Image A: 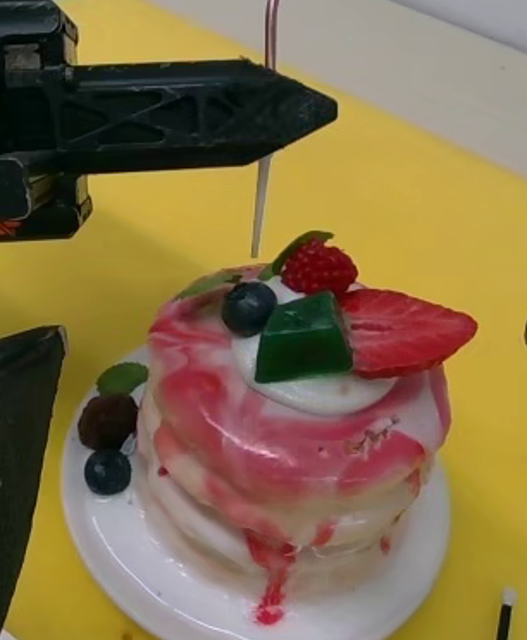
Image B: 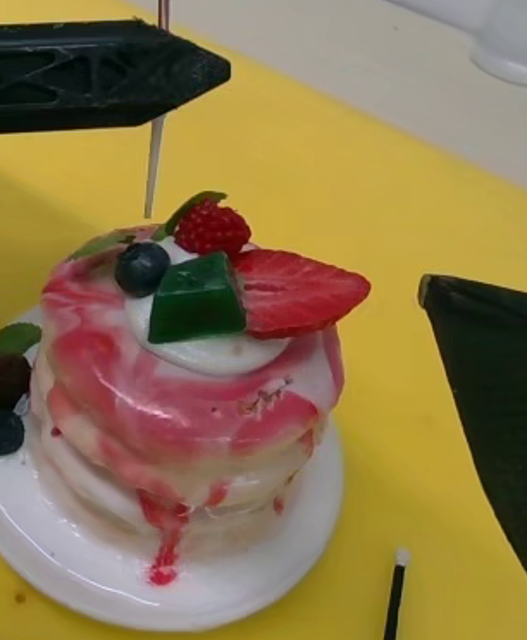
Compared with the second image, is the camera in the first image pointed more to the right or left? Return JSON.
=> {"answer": "left"}
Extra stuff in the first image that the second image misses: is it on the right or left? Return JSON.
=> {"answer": "left"}
